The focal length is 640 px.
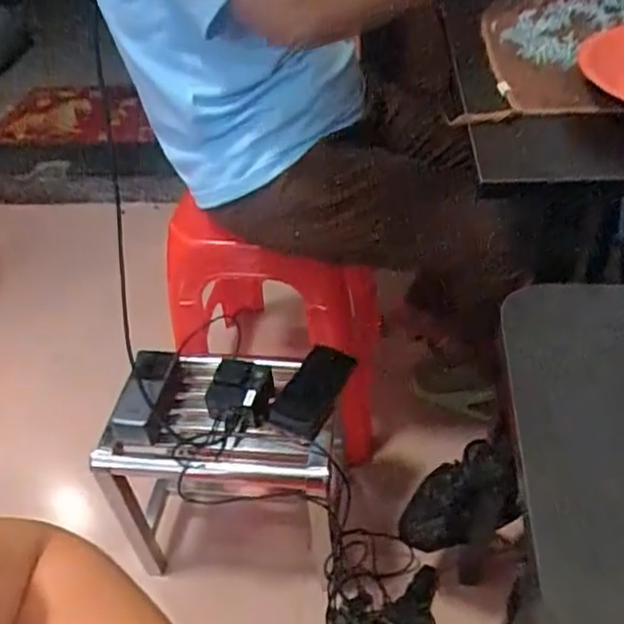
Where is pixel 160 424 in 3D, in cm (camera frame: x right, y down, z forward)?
(-20.4, 15.2, 86.6)

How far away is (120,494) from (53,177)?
1.438m

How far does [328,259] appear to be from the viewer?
0.977 m

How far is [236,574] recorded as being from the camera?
1.089 meters

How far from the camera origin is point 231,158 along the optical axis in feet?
2.927

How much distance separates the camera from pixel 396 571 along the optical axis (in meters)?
1.027

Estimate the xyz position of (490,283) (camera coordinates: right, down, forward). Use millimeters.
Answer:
(329, -53, 1183)

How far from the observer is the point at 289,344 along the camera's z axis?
1.519 m

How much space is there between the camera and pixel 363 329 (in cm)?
130.4

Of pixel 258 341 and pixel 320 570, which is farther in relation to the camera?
pixel 258 341

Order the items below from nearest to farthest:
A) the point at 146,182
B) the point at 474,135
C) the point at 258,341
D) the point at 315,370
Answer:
1. the point at 474,135
2. the point at 315,370
3. the point at 258,341
4. the point at 146,182

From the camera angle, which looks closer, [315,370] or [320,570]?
[315,370]

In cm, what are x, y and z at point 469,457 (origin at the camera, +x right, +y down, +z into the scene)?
(20.2, 18.8, 82.6)

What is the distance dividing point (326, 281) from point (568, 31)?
1.590ft

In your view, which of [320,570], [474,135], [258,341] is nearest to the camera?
[474,135]

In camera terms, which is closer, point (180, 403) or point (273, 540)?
point (180, 403)

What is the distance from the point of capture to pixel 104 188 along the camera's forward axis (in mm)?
1931

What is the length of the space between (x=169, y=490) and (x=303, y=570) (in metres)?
0.258

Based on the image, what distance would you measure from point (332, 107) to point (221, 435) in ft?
1.519

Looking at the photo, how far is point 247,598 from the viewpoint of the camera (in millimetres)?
1064

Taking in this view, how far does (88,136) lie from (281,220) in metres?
1.455

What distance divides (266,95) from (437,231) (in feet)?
1.252

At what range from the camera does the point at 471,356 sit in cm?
127.2
